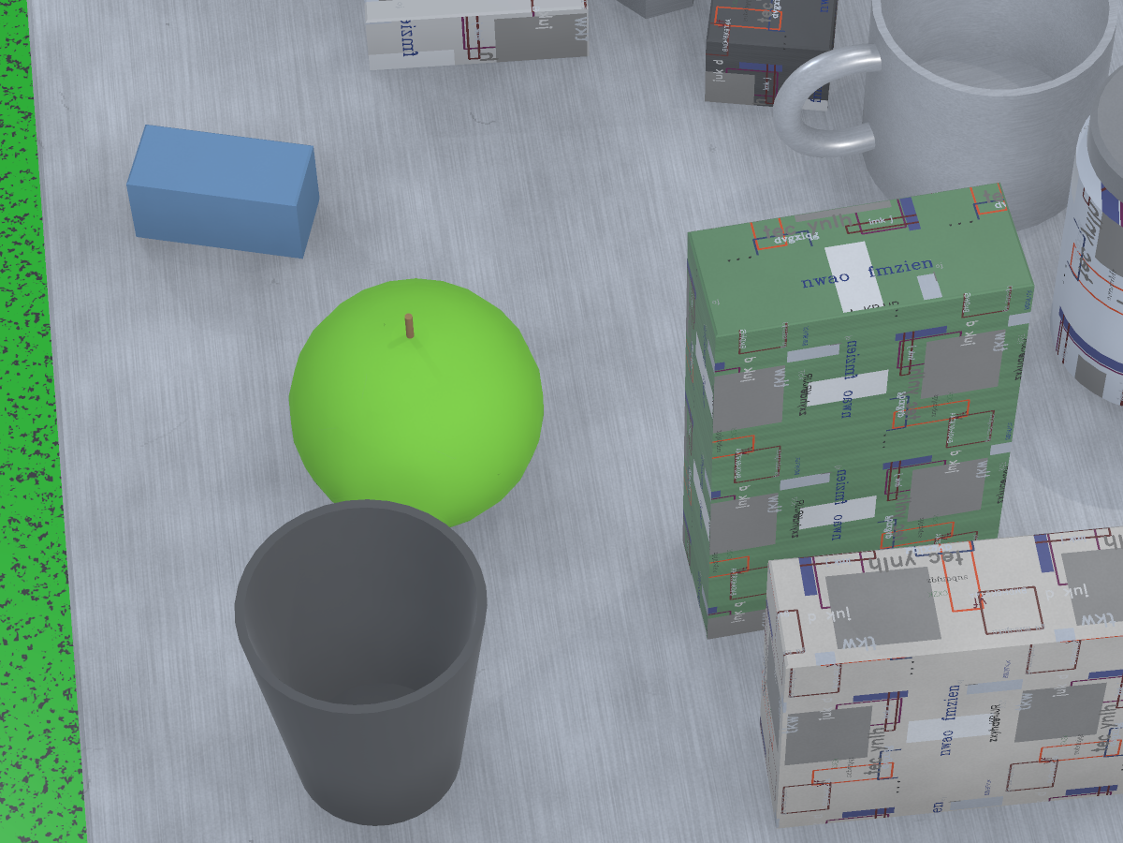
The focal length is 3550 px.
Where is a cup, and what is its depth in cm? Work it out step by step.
Position in the image: (366, 642)
Edge pixels: (238, 639), (474, 680)
Apparent size = √((474 - 238)² + (680 - 639)²) = 240 px
Physical size ≈ 7.2 cm
Distance = focal length × physical size / apparent size = 3550 × 7.2 / 240 = 106.5 cm
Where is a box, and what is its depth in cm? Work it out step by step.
Position in the image: (847, 386)
Edge pixels: (684, 437), (1019, 384)
Apparent size = √((1019 - 684)² + (437 - 384)²) = 339 px
Physical size ≈ 11.0 cm
Distance = focal length × physical size / apparent size = 3550 × 11.0 / 339 = 115.2 cm
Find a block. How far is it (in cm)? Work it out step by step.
Position in the image: (224, 191)
Edge pixels: (128, 178), (317, 203)
Apparent size = √((317 - 128)² + (203 - 178)²) = 191 px
Physical size ≈ 6.7 cm
Distance = focal length × physical size / apparent size = 3550 × 6.7 / 191 = 124.5 cm
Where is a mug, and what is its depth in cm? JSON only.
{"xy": [960, 122], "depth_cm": 121.3}
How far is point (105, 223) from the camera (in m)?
1.270
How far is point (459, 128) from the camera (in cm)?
129.3
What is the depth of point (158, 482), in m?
1.205
